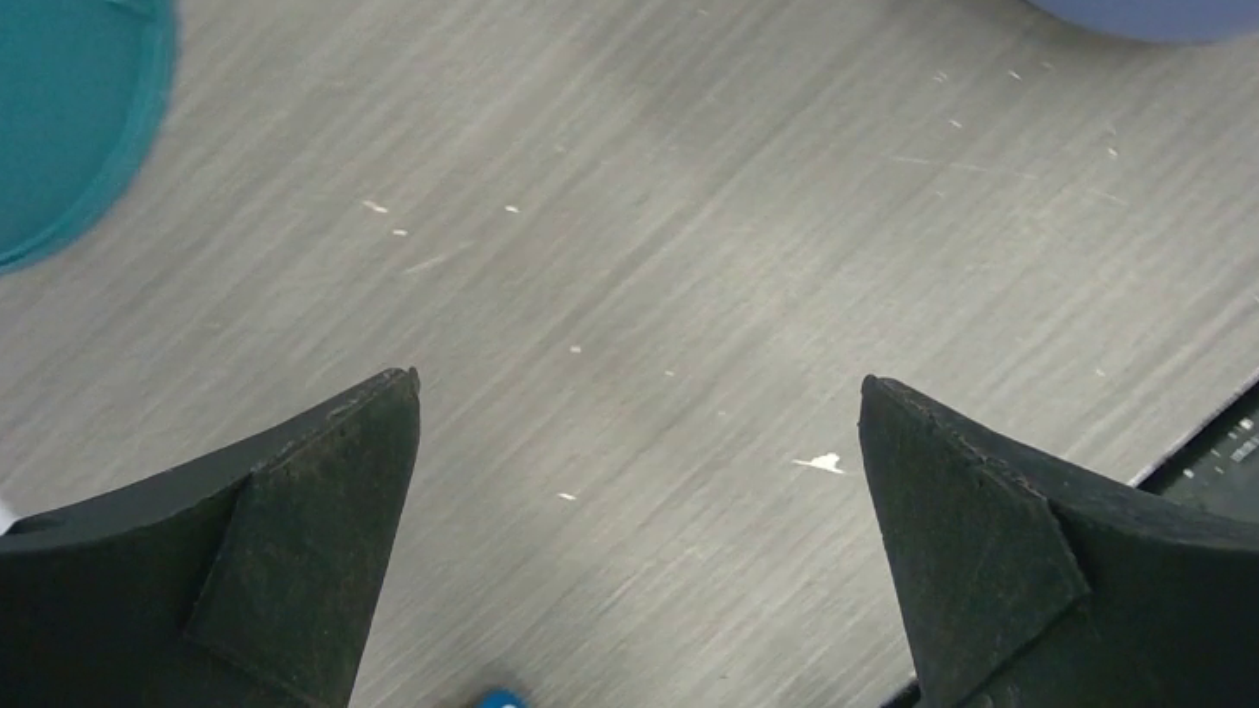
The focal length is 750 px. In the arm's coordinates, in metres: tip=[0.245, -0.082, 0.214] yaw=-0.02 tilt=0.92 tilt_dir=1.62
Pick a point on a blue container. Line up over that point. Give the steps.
Blue container: pixel (47, 26)
Going straight down, the gripper lands at: (680, 356)
Error right in the image ≈ -0.257 m
Error up in the image ≈ 0.137 m
Image right, in the arm's axes = (cos(yaw), sin(yaw)) = (cos(-0.02), sin(-0.02)) = (1.000, -0.020)
Image up, in the arm's axes = (-sin(yaw), cos(yaw)) = (0.020, 1.000)
Move = error right × image right + error up × image up = -0.257 × (1.000, -0.020) + 0.137 × (0.020, 1.000) = (-0.254, 0.142) m
Target = tip + move = (0.245, -0.082) + (-0.254, 0.142) = (-0.009, 0.060) m
Length of the move = √((-0.254)² + 0.142²) = 0.291 m
Already lined up (within 0.02 m)? 0.291 ≥ 0.02, so no
